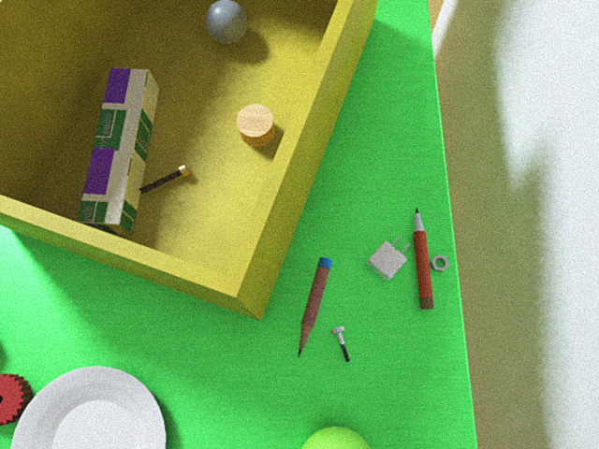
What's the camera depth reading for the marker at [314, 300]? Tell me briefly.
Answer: About 19.2 inches from the camera.
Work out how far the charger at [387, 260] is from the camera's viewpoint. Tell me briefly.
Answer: Close to 19.4 inches.
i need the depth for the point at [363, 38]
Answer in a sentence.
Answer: It's roughly 22.1 inches from the lens.
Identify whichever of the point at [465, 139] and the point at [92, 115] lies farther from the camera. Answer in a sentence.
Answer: It would be the point at [465, 139].
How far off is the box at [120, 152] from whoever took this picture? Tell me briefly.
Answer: Depth: 20.0 inches.
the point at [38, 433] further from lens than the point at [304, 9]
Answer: No
